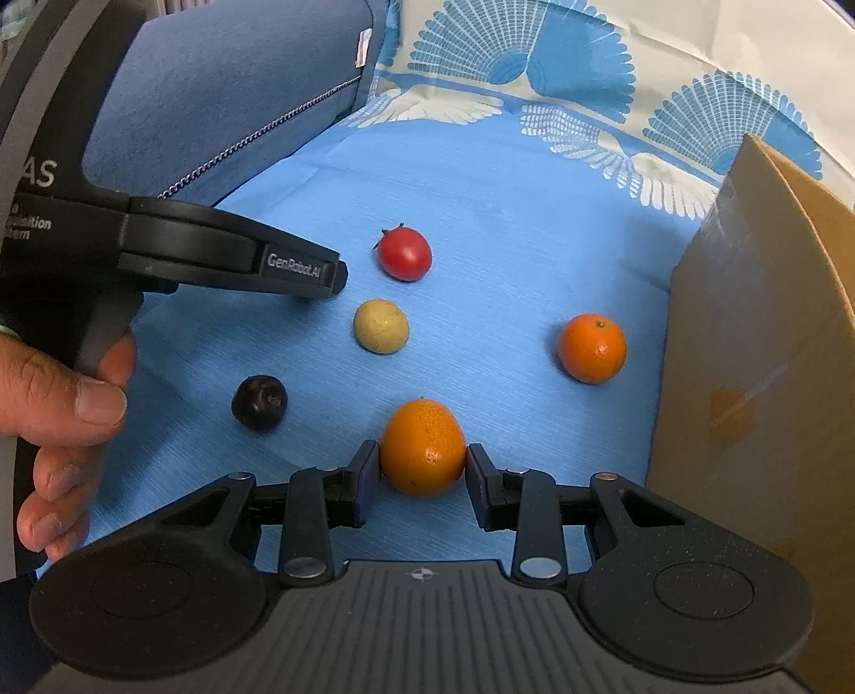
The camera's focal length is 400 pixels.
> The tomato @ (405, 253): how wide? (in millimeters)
36 mm.
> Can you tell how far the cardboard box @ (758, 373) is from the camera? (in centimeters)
11.6 cm.
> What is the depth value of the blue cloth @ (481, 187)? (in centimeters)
30.3 cm.
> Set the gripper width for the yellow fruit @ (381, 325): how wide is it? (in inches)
1.2 in.
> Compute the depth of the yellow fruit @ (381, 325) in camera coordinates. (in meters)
0.202 m.
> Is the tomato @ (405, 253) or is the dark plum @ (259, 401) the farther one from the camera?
The tomato.
